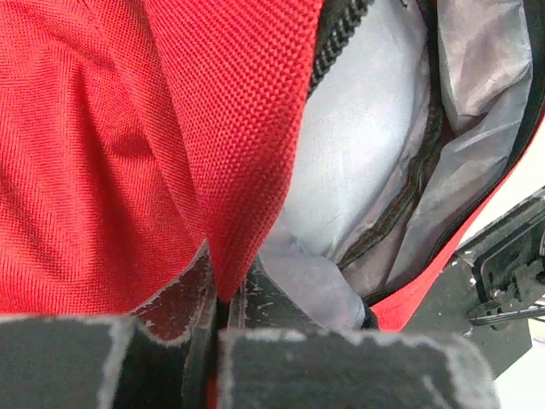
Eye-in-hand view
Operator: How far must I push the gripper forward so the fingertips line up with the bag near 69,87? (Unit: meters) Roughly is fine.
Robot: ~0.06 meters
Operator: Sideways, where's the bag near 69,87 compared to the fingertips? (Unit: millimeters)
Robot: 70 millimeters left
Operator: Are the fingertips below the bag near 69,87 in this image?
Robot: yes
